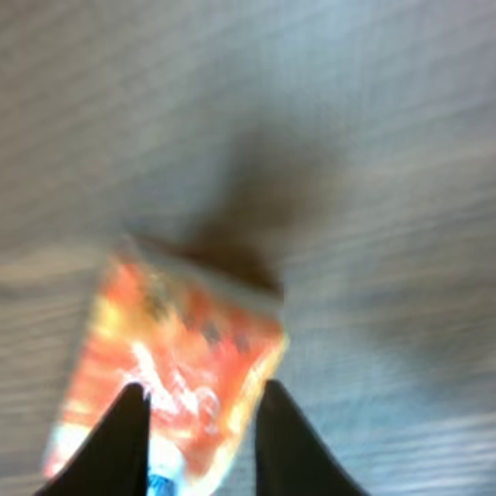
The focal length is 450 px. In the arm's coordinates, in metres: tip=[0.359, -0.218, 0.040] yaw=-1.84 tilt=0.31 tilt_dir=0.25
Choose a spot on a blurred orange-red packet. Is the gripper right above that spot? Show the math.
Blurred orange-red packet: at (167, 365)
Going straight down, the gripper lands at: (209, 354)
Gap right in the image ~ -0.012 m
Gap up in the image ~ -0.005 m
Image right, in the arm's axes = (cos(yaw), sin(yaw)) = (cos(-1.84), sin(-1.84)) = (-0.266, -0.964)
Image up, in the arm's axes = (-sin(yaw), cos(yaw)) = (0.964, -0.266)
Move = gap right * image right + gap up * image up = -0.012 * (-0.266, -0.964) + (-0.005) * (0.964, -0.266) = (-0.002, 0.013) m
New position = tip + move = (0.359, -0.218) + (-0.002, 0.013) = (0.357, -0.205) m
Distance to move = sqrt((-0.002)**2 + 0.013**2) = 0.013 m
Lined up (within 0.02 m)? 0.013 < 0.02, so yes
